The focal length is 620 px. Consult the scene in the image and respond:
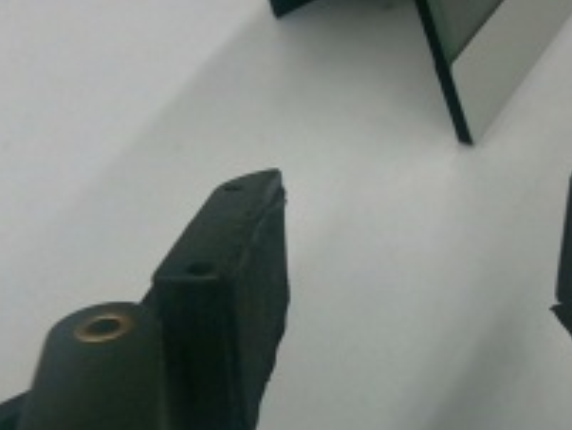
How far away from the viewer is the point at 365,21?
0.705ft

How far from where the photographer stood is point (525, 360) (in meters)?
0.14

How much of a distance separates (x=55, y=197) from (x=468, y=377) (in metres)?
0.14

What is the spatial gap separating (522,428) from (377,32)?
5.43 inches

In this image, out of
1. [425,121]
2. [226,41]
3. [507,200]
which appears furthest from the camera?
[226,41]

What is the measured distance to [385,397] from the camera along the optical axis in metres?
0.14

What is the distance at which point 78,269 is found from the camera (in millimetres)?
188

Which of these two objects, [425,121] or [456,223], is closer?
[456,223]

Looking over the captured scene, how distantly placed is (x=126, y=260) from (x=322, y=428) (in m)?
0.08

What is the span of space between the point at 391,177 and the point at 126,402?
123 mm

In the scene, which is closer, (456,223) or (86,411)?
(86,411)

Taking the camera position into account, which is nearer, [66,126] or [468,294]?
[468,294]

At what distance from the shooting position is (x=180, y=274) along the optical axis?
0.261 feet

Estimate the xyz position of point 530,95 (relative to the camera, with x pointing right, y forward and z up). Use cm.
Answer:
(7.3, 17.8, 3.6)

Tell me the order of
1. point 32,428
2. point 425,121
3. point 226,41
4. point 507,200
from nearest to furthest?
point 32,428 → point 507,200 → point 425,121 → point 226,41

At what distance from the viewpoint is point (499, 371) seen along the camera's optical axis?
0.14 meters

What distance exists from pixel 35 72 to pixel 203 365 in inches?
7.64

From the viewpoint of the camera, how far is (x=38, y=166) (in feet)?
0.71

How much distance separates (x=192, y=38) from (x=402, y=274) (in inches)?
4.95

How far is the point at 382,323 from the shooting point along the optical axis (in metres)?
0.15

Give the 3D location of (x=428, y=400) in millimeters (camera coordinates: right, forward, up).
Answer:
(33, 138, -43)

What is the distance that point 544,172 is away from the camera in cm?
16.2

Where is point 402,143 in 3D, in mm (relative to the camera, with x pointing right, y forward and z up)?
(35, 181, 21)
